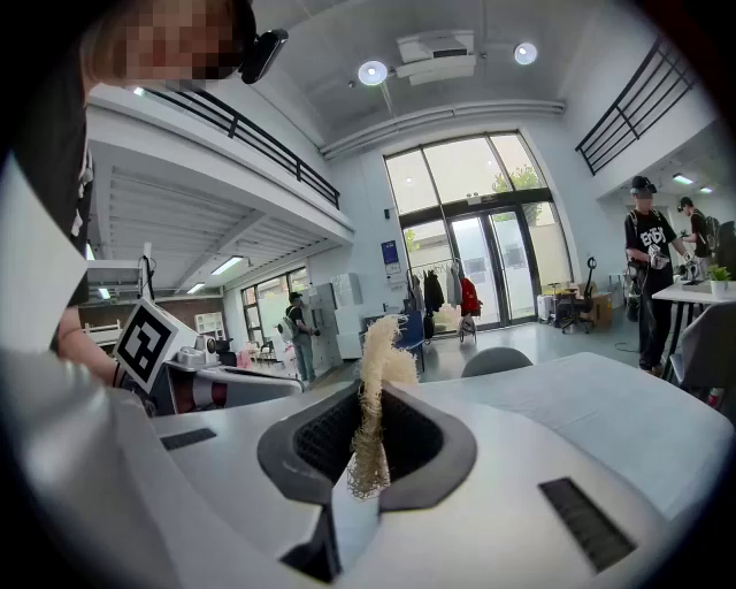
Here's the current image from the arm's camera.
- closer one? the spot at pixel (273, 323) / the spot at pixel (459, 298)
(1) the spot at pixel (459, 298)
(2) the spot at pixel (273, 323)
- (1) the spot at pixel (459, 298)
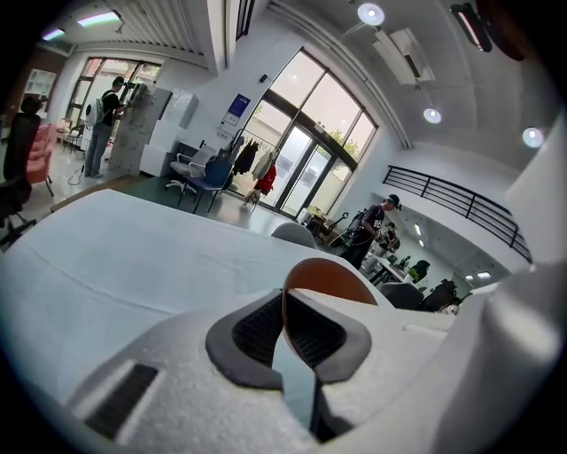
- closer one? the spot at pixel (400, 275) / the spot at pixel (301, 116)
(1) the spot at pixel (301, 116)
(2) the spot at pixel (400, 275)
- (2) the spot at pixel (400, 275)
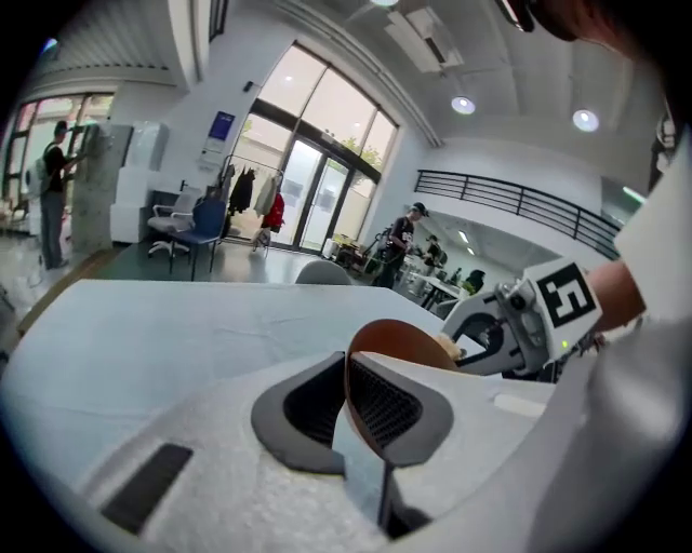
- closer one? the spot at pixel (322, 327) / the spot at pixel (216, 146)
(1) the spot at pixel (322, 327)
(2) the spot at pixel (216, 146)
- (1) the spot at pixel (322, 327)
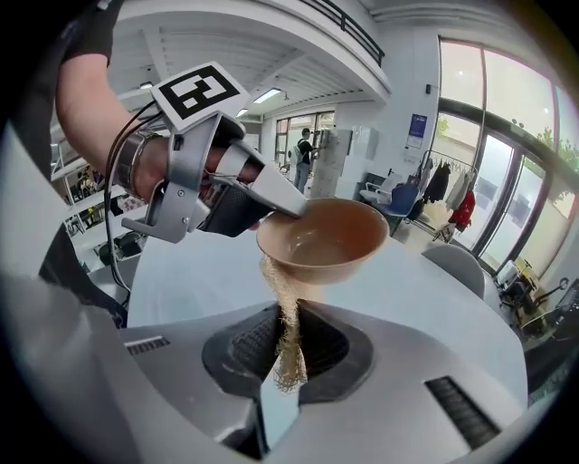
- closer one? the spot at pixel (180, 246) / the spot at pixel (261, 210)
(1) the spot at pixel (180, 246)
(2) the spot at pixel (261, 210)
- (2) the spot at pixel (261, 210)
